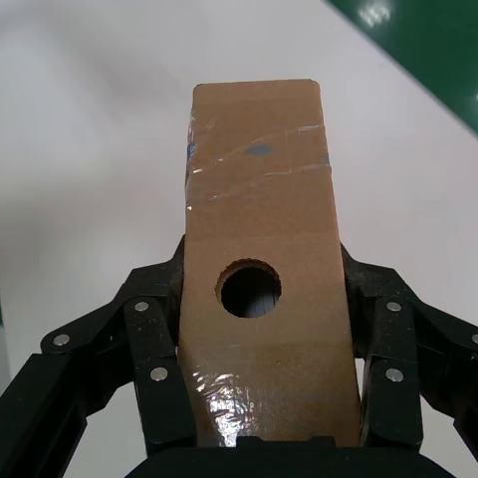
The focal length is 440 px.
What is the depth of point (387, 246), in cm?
46.1
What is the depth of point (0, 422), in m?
0.083
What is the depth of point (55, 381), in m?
0.093
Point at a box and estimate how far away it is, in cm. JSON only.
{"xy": [265, 339], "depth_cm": 12.6}
